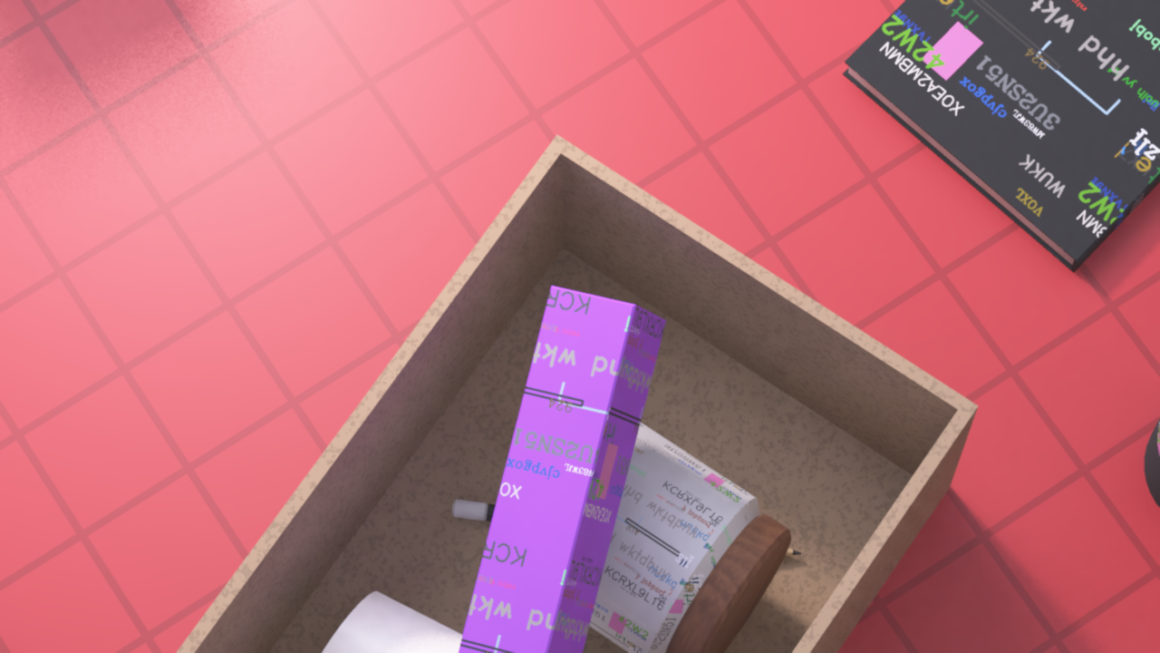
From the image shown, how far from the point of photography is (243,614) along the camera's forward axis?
1442mm

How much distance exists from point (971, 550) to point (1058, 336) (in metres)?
0.102

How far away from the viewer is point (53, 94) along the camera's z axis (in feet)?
5.263

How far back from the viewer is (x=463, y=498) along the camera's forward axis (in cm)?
154.5

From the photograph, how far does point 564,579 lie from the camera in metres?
1.392

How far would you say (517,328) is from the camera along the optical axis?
1.567 m

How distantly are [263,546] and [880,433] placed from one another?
0.891 feet

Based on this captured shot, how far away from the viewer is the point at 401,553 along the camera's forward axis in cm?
153.8

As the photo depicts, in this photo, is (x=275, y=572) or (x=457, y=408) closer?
(x=275, y=572)

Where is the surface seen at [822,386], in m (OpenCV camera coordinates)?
(0.100, 0.025, 1.518)

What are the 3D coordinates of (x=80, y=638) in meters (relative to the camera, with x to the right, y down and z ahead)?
(-0.208, 0.130, 1.530)

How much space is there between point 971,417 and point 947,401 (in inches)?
0.51

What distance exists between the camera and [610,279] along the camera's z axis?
1.574 meters

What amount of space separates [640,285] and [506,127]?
10.0 cm

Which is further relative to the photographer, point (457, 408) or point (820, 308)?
point (457, 408)

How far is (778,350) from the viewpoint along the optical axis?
1513 millimetres

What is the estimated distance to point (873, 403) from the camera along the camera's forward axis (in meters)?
1.494

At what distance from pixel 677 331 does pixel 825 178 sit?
9.6 cm

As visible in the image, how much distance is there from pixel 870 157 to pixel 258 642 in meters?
0.341

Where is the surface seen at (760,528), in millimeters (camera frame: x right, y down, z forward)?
(72, 80, 1463)

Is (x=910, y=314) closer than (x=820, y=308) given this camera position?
No
